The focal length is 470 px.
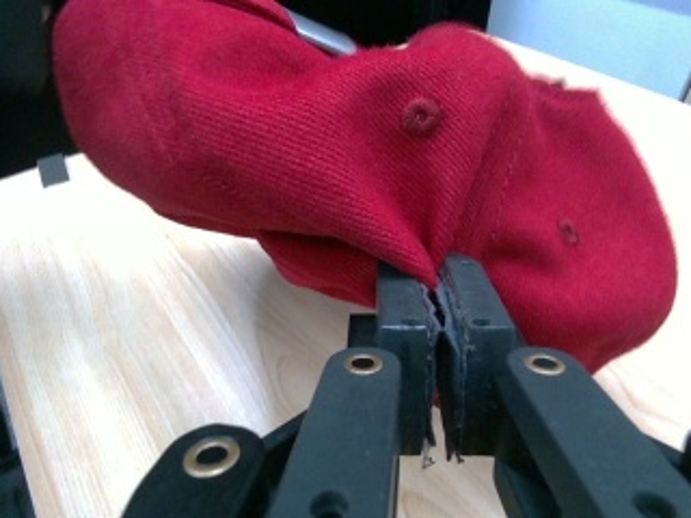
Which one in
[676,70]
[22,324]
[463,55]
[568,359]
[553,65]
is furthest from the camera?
[676,70]

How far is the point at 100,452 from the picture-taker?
9.31 inches

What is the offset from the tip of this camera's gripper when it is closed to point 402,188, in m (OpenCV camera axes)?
(-0.006, -0.021, -0.013)

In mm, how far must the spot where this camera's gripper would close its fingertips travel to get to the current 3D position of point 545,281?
31

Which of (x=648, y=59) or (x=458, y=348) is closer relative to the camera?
(x=458, y=348)

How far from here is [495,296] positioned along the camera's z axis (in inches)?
3.25

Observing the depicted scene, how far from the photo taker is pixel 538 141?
110 mm

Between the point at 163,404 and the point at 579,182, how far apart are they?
0.23m

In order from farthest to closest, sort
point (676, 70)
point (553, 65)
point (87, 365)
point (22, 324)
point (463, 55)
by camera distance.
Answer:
point (676, 70) > point (553, 65) > point (22, 324) > point (87, 365) > point (463, 55)

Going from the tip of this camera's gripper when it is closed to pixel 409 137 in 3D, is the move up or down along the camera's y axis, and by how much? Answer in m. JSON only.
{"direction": "up", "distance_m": 0.031}

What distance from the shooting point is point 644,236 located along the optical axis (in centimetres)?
12.2

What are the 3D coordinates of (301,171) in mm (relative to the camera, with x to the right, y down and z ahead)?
(-8, -16, 89)

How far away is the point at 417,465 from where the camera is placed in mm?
215

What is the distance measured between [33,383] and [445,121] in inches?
10.84

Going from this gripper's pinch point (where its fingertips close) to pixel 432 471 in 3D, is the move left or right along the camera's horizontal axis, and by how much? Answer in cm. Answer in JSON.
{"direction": "right", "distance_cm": 2.3}

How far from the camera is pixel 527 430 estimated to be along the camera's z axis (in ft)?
0.20

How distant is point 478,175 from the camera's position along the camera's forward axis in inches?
4.01

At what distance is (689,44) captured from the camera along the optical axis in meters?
1.19

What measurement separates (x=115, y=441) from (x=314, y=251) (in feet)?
0.61

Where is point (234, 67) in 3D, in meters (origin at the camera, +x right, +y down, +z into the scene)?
(-0.023, -0.040, 0.099)

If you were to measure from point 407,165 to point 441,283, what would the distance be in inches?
1.01

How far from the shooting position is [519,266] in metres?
0.11

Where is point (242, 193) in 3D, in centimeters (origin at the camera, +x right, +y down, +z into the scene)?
(-2.0, -1.3, 9.6)

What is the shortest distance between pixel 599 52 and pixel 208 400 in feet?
5.12

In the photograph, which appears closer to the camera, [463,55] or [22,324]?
[463,55]

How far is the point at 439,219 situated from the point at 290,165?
3.4 cm

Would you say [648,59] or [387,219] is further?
[648,59]
